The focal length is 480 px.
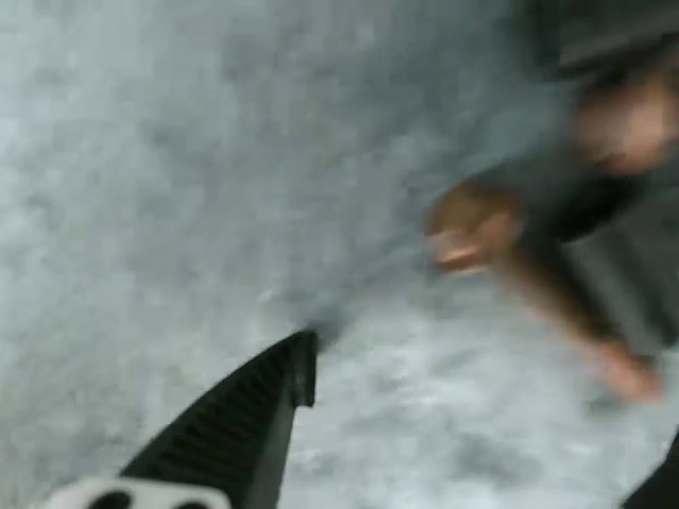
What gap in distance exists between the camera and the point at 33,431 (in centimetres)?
13.7

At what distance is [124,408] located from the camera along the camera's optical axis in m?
0.133

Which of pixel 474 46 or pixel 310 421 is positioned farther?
pixel 310 421

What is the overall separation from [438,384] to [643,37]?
0.292 ft

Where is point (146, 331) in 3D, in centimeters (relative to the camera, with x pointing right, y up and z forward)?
(-5.2, -2.0, 12.3)

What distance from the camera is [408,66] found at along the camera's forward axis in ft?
0.309

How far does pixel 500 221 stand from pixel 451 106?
2.7 cm

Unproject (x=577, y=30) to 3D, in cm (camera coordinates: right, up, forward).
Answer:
(4.0, 3.9, 8.4)

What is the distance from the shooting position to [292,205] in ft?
0.355

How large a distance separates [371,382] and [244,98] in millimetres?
77

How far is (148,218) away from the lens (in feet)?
0.366

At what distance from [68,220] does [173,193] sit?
0.027m

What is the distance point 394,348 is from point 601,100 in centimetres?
7.2

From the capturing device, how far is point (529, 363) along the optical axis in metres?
0.123

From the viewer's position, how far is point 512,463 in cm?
13.7

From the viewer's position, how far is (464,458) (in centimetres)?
13.7

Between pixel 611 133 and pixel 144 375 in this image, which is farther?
pixel 144 375

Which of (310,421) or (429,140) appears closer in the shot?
(429,140)

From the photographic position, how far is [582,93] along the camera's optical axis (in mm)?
97

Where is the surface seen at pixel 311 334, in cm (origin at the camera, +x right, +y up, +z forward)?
(-1.0, -2.0, 12.2)

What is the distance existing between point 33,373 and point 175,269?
2.11 inches
